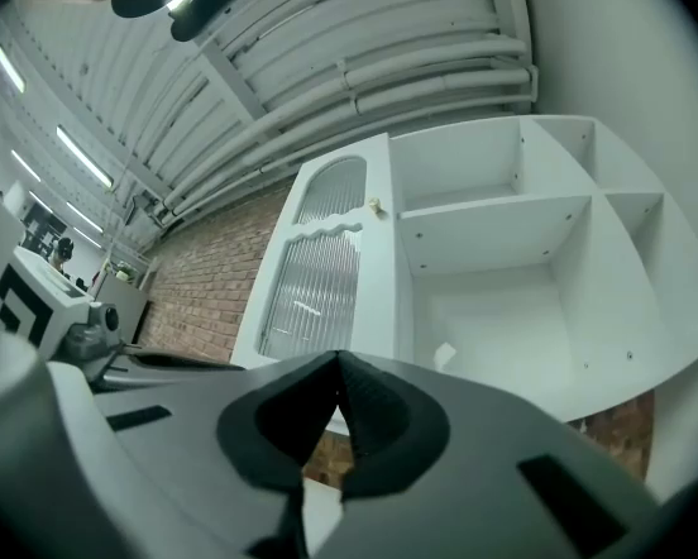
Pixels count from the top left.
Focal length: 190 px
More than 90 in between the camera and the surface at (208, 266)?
no
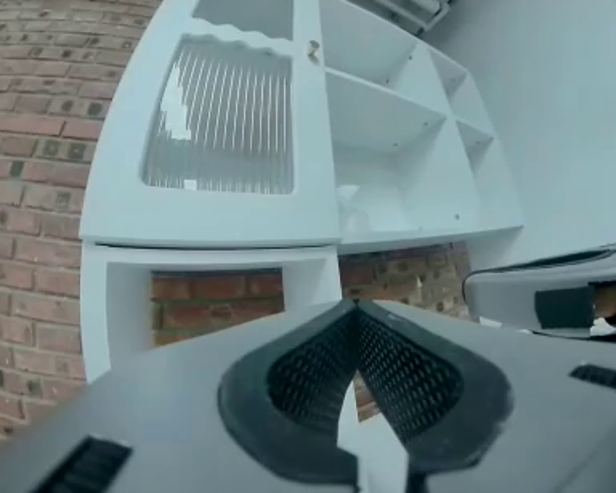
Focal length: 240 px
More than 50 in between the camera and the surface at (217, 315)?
no
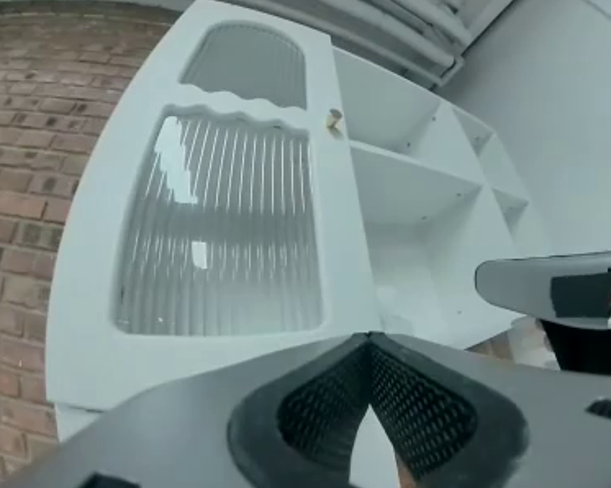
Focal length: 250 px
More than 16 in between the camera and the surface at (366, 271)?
no
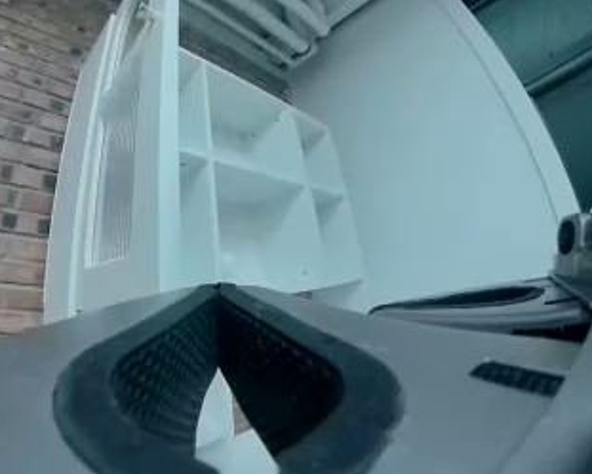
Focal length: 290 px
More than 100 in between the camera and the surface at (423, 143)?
no
